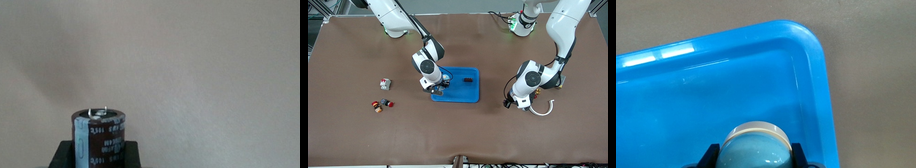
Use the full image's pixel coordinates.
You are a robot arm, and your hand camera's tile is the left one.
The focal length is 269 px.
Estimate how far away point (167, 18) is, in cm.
22.5
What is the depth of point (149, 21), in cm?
22.5
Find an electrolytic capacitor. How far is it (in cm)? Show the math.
Position in the image: (97, 157)
Edges: (74, 156), (124, 156)
Span in pixels = 124 - 74 = 50 px
Physical span ≈ 2.6 cm
Distance = focal length * physical span / span in pixels = 269 * 2.6 / 50 = 14.0 cm
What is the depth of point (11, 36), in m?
0.219
